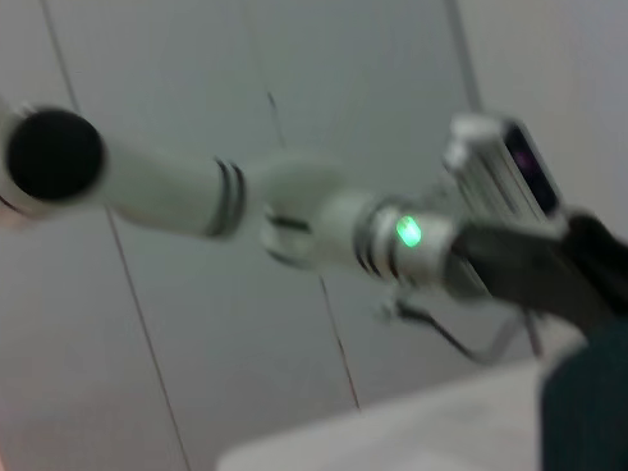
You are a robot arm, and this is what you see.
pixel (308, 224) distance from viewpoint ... 553mm
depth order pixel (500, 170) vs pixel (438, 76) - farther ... pixel (438, 76)
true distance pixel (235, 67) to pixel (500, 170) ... 869mm
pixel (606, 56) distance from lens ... 868mm
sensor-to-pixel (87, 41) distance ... 1300mm
